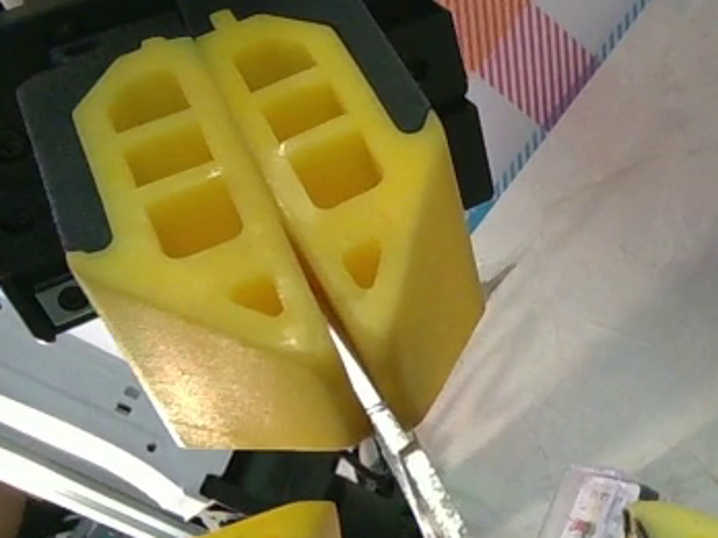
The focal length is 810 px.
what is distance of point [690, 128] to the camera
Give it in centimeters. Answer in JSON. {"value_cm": 53.9}
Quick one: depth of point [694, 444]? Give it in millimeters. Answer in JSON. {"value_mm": 385}
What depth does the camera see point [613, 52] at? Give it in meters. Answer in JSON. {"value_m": 0.715}
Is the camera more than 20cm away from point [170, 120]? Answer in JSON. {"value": false}
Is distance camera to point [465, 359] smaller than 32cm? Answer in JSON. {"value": false}
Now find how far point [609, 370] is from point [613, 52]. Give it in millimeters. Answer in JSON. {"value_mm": 364}
